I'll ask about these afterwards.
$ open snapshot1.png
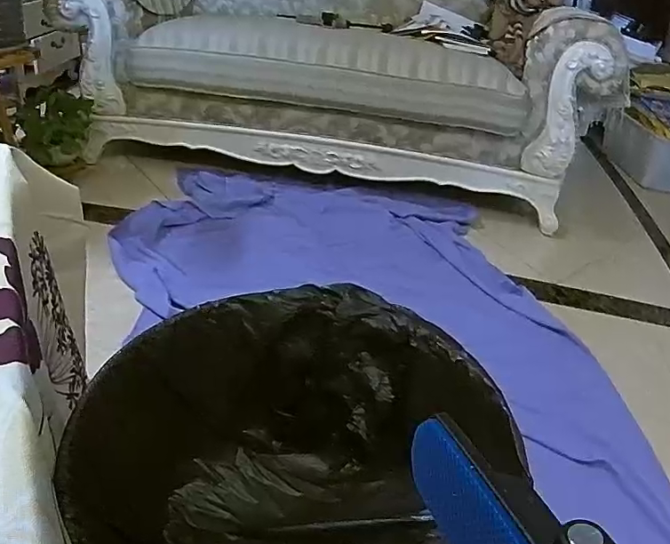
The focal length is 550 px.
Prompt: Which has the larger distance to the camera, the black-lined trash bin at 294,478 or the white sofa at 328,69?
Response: white sofa

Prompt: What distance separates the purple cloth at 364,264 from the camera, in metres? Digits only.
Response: 1.43

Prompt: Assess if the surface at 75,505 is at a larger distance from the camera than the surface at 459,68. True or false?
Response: false

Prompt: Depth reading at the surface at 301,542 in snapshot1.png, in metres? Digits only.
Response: 0.36

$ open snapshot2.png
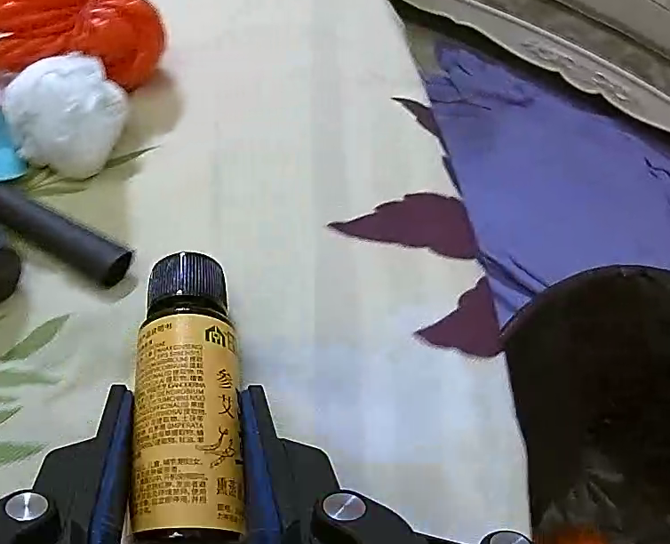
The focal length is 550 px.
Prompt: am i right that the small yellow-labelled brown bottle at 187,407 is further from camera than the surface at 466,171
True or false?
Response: false

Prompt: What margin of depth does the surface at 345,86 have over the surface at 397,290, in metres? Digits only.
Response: 0.07

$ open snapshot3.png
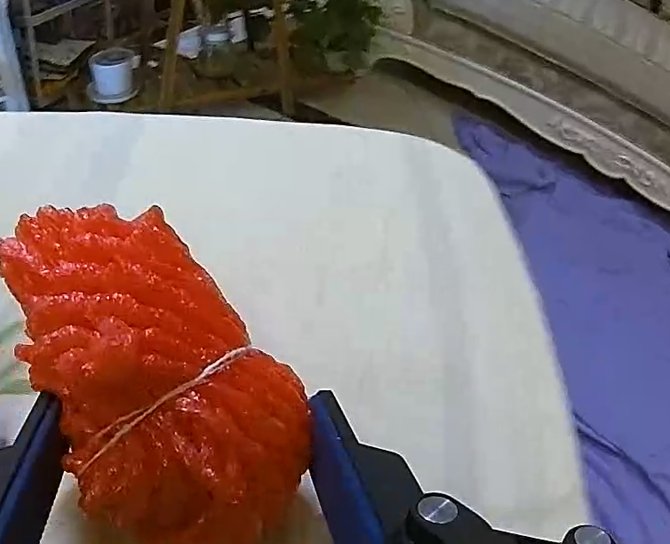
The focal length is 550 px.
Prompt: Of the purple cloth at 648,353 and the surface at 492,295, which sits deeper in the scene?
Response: purple cloth at 648,353

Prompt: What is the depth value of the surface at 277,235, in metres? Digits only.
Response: 0.20

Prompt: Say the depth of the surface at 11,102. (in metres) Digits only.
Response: 0.99

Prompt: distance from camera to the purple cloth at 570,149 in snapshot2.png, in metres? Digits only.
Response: 1.30

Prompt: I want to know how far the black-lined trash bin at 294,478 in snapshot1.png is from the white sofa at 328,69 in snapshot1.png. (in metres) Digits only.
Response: 1.33

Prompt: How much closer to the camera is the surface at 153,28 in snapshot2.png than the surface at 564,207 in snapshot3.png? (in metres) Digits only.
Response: 1.12

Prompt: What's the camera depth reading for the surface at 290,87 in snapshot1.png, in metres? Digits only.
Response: 1.56

